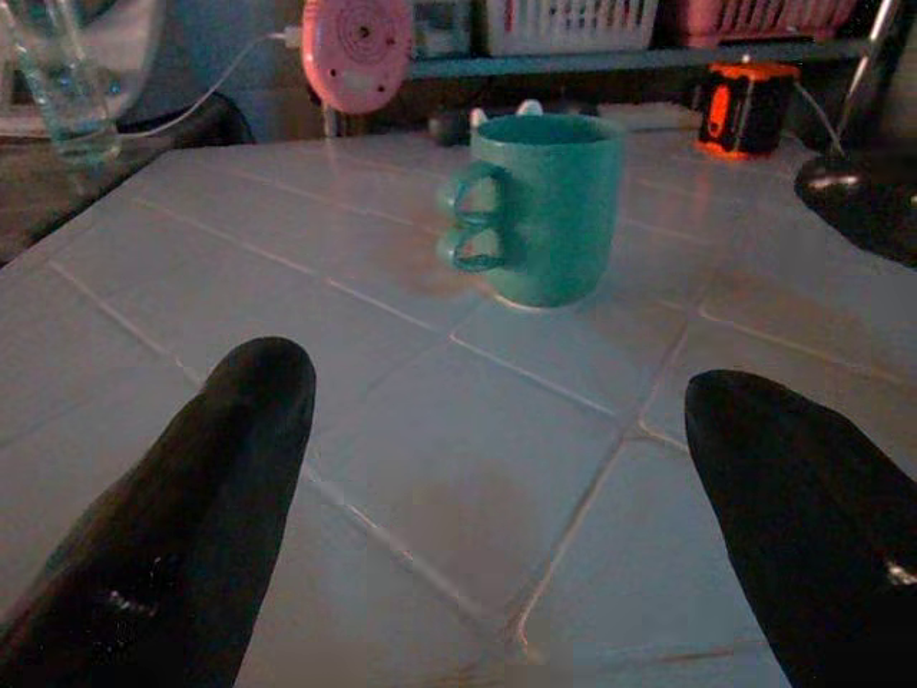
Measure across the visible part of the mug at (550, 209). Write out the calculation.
Physical size ≈ 9.2 cm
Endpoints: (439, 195), (613, 218)
Size in the image = √((613 − 439)² + (218 − 195)²) = 176 px
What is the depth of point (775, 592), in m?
0.075
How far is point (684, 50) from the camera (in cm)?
72.8
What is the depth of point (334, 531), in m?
0.191
